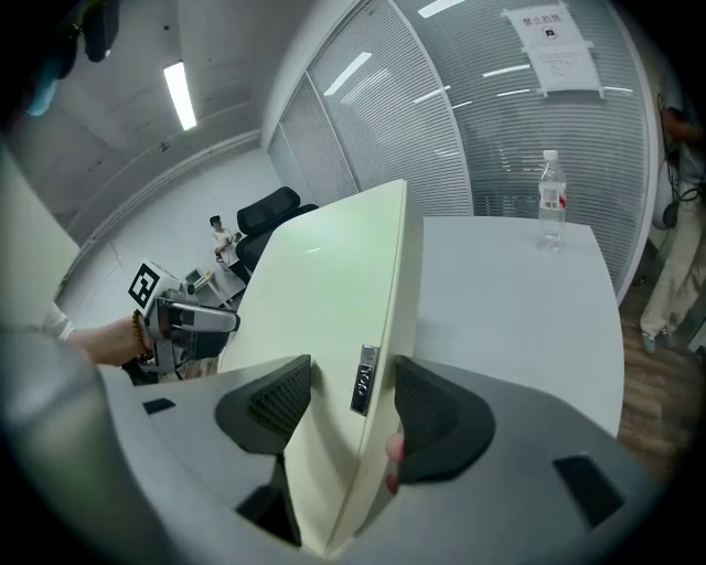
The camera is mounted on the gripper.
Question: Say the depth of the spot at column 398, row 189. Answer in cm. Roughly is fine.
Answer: I'd estimate 12 cm.

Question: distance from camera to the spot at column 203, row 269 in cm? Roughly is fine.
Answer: I'd say 280 cm.

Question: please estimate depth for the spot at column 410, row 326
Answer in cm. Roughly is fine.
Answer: The spot at column 410, row 326 sits about 11 cm away.

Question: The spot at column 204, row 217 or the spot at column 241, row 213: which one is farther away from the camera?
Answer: The spot at column 204, row 217 is further away.

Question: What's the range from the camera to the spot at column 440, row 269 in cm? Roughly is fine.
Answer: Depth: 39 cm.

